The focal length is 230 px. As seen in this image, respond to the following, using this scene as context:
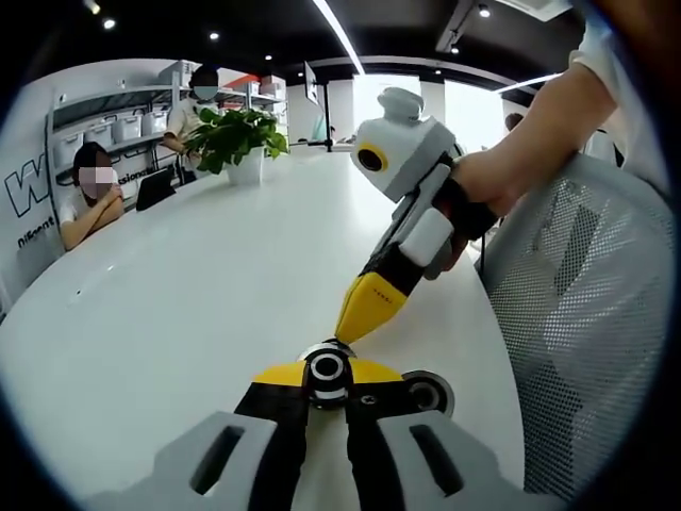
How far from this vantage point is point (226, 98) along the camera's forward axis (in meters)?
2.549

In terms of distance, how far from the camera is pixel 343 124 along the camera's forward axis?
4.920 m

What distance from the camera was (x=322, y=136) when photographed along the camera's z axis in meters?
1.921

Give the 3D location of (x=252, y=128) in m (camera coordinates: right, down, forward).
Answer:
(-0.263, -0.418, 0.598)

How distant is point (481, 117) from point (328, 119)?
502.7 centimetres

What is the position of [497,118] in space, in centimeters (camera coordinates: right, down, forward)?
(427.7, -368.1, 385.4)

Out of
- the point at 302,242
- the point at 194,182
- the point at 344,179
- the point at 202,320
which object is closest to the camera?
the point at 202,320

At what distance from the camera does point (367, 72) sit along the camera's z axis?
4224 millimetres

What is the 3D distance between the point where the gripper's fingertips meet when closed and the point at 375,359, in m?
0.041

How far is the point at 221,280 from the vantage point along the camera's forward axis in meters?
0.231

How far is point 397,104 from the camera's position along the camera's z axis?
5.49 inches

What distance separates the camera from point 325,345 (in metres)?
0.135

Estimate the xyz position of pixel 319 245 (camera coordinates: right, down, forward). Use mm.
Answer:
(-20, -17, 295)

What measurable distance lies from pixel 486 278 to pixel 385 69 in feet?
20.158

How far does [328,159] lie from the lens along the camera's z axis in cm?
125.1

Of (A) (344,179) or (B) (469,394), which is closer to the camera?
(B) (469,394)

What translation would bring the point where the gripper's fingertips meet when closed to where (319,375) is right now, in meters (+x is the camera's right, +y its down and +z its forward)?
(-0.012, 0.006, -0.004)

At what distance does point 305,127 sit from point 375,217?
218.15 inches

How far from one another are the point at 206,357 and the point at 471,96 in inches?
264.72

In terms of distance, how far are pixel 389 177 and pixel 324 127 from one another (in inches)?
87.77

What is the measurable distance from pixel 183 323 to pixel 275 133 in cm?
70.9

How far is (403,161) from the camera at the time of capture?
147 mm

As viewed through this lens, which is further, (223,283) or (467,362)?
(223,283)

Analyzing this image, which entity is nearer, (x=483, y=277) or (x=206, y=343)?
(x=206, y=343)

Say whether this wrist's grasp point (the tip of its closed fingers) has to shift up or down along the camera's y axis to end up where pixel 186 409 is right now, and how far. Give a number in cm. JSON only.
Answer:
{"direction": "down", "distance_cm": 4.4}

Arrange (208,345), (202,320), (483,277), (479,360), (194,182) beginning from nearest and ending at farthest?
1. (479,360)
2. (208,345)
3. (202,320)
4. (483,277)
5. (194,182)

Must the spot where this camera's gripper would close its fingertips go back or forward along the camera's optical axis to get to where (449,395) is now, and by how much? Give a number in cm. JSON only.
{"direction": "back", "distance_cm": 1.8}
